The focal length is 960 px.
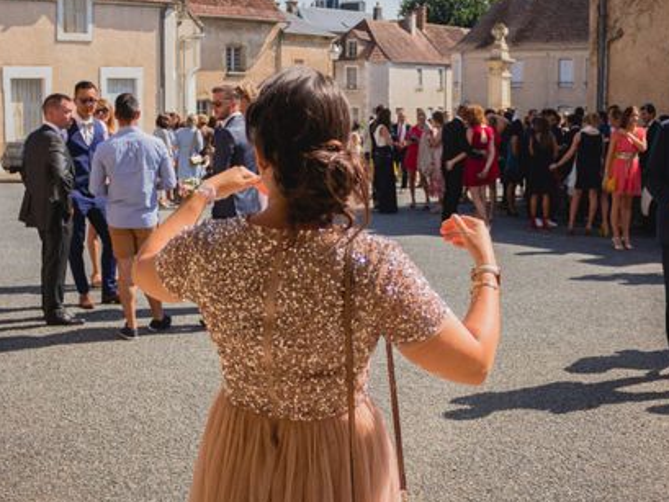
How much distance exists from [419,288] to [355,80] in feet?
197

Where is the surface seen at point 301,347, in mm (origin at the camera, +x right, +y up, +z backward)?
(-77, -227, -2283)

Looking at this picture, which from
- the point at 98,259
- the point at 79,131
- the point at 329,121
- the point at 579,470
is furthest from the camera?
the point at 98,259

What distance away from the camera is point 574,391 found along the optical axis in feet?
21.5

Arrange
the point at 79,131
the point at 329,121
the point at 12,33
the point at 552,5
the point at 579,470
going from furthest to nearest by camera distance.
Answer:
1. the point at 552,5
2. the point at 12,33
3. the point at 79,131
4. the point at 579,470
5. the point at 329,121

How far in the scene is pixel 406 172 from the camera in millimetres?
21657

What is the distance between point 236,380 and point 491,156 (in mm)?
12228

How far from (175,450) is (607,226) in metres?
10.8

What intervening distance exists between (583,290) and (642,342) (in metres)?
2.26

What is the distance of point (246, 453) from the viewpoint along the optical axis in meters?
2.43

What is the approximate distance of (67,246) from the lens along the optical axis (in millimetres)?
8610

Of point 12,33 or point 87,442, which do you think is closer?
point 87,442

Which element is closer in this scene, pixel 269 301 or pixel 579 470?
pixel 269 301

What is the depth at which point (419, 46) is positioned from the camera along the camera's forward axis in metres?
64.9

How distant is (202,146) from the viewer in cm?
1825

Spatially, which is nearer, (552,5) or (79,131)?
(79,131)

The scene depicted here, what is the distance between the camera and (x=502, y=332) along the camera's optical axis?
319 inches

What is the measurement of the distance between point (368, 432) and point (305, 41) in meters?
44.0

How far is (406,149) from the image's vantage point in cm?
2071

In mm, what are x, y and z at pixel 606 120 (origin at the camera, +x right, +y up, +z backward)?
(4669, 2251, -16469)

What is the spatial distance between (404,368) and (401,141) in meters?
14.8

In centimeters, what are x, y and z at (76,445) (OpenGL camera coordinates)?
(-146, -110, -547)

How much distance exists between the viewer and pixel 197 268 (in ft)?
7.65
